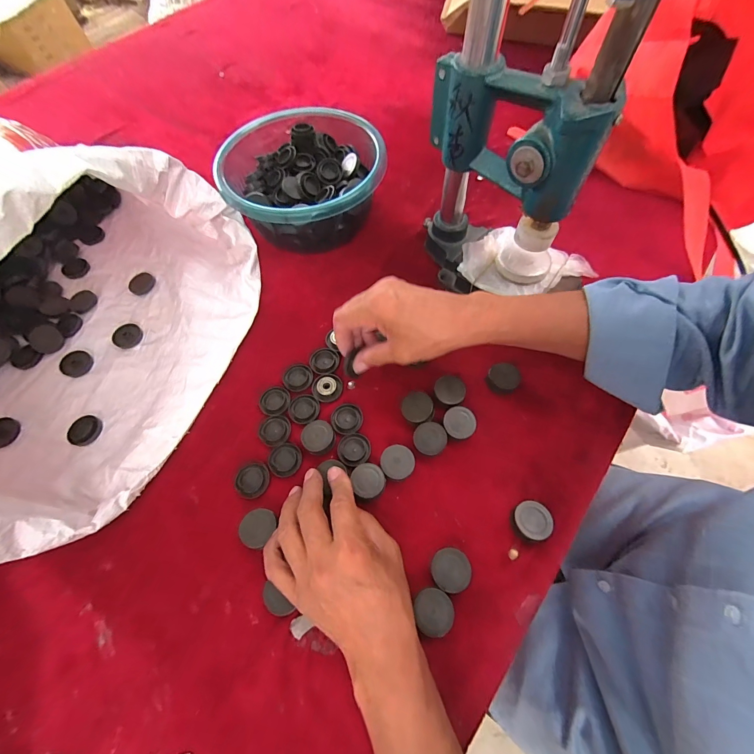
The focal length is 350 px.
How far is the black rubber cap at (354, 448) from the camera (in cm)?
35.1
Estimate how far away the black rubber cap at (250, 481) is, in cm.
34.2
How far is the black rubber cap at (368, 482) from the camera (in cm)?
33.2
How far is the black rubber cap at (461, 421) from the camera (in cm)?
35.4
